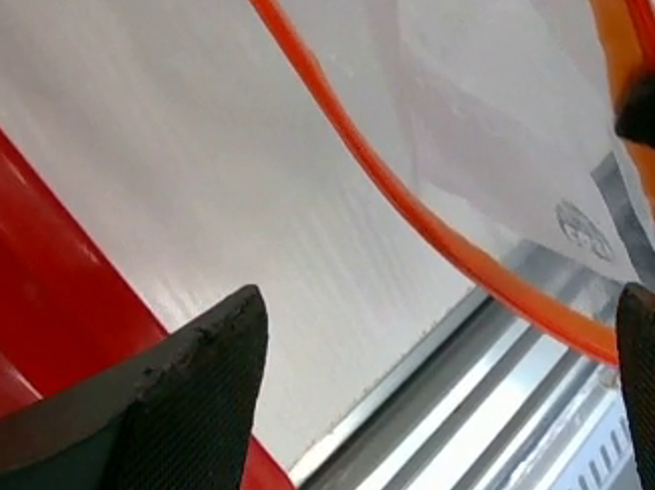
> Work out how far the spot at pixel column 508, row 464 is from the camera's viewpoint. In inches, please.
The camera is 14.6 in from the spot at pixel column 508, row 464.
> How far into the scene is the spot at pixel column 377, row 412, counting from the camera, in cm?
About 32.4 cm from the camera.
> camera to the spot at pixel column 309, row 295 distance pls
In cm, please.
The depth is 30.0 cm.
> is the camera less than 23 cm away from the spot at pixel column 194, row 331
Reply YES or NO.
YES
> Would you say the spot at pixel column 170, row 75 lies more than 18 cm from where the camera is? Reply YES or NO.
YES
